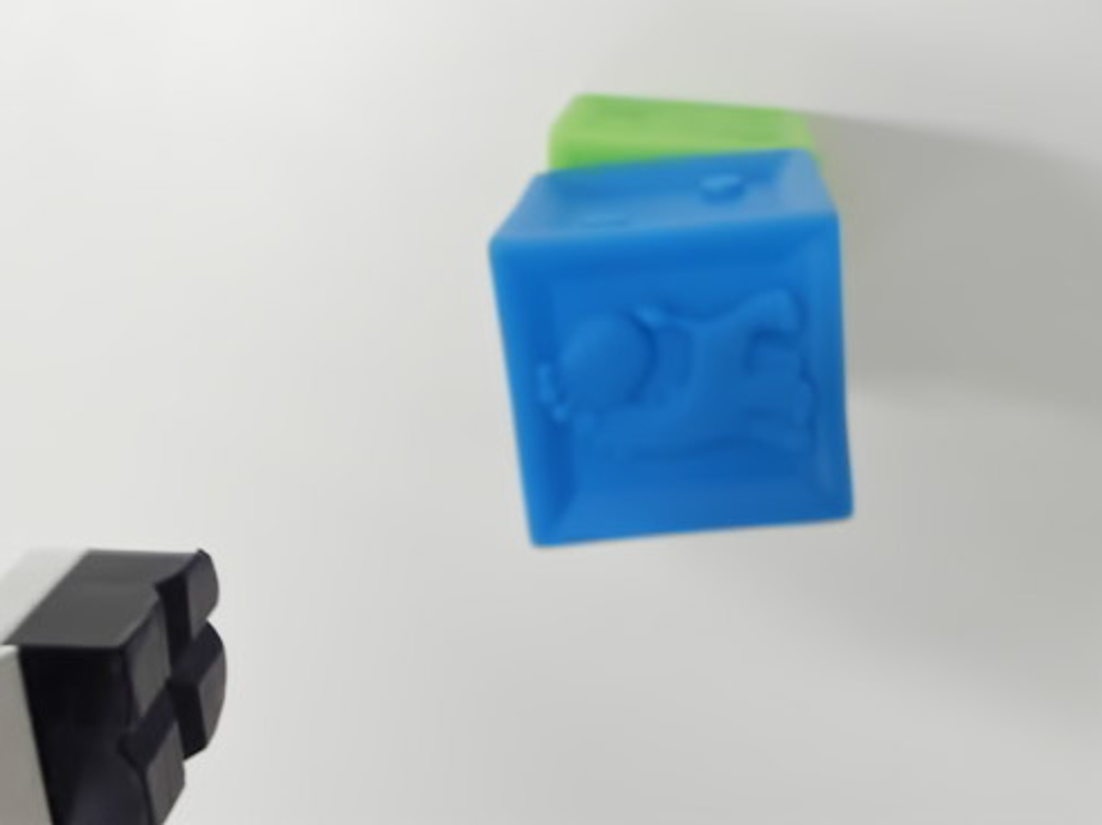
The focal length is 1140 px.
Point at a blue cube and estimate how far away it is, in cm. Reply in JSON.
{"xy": [669, 291], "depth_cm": 17.7}
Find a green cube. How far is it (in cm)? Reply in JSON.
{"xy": [599, 129], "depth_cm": 22.8}
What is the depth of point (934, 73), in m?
0.264
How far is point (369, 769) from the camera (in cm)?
32.4
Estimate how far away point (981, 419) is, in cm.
29.0
